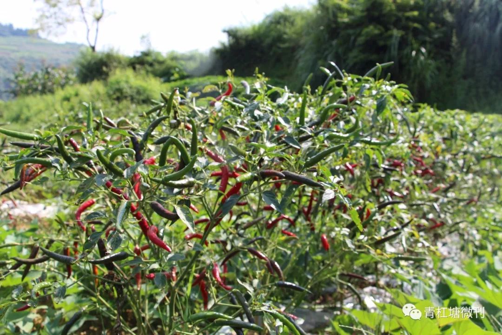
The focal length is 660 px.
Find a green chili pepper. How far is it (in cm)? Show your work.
Location: (208, 316)
Opposite edges: (187, 318), (232, 317)
Size in the image = √((232 − 187)² + (318 − 317)²) = 45 px
Actual size ≈ 8.7 cm
Distance from the camera = focal length × actual size ÷ size in the image = 660 × 8.7 ÷ 45 = 127.6 cm
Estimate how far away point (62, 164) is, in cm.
122.5
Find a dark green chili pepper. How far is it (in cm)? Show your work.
Location: (176, 183)
Opposite edges: (151, 179), (195, 183)
Size in the image = √((195 − 151)² + (183 − 179)²) = 44 px
Actual size ≈ 7.5 cm
Distance from the camera = focal length × actual size ÷ size in the image = 660 × 7.5 ÷ 44 = 112.5 cm
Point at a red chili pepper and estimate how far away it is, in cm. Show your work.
Location: (81, 210)
Opposite edges: (78, 226), (89, 199)
Size in the image = √((89 − 78)² + (226 − 199)²) = 29 px
Actual size ≈ 6.3 cm
Distance from the camera = focal length × actual size ÷ size in the image = 660 × 6.3 ÷ 29 = 143.4 cm
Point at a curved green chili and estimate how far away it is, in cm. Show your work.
Location: (321, 156)
Opposite edges: (303, 166), (343, 144)
Size in the image = √((343 − 303)² + (166 − 144)²) = 46 px
Actual size ≈ 8.7 cm
Distance from the camera = focal length × actual size ÷ size in the image = 660 × 8.7 ÷ 46 = 124.8 cm
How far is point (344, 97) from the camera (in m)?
1.62
